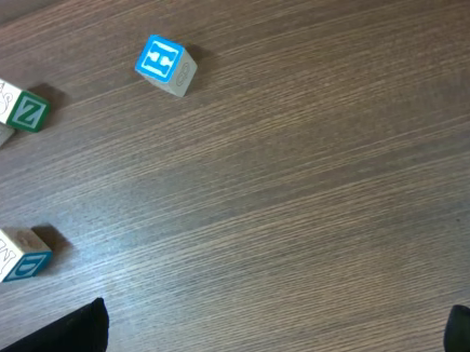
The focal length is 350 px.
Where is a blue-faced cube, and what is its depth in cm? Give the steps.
Position in the image: (165, 65)
Edge pixels: (156, 86), (177, 44)
Size in the image = √((177 − 156)² + (86 − 44)²) = 47 px
Actual size ≈ 3.4 cm
Distance = focal length × actual size ÷ size in the image = 350 × 3.4 ÷ 47 = 25.3 cm
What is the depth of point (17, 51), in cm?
31.1
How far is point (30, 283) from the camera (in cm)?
28.6
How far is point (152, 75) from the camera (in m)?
0.259
